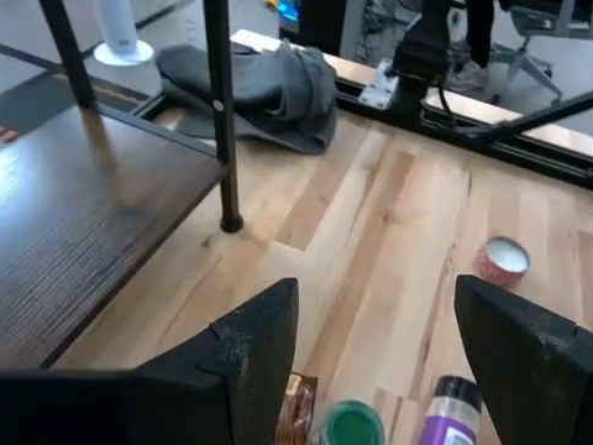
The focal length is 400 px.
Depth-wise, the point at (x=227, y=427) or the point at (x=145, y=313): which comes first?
the point at (x=227, y=427)
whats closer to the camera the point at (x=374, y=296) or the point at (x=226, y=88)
the point at (x=226, y=88)
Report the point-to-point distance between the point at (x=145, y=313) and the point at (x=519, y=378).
426 mm
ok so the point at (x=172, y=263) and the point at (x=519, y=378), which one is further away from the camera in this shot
the point at (x=172, y=263)
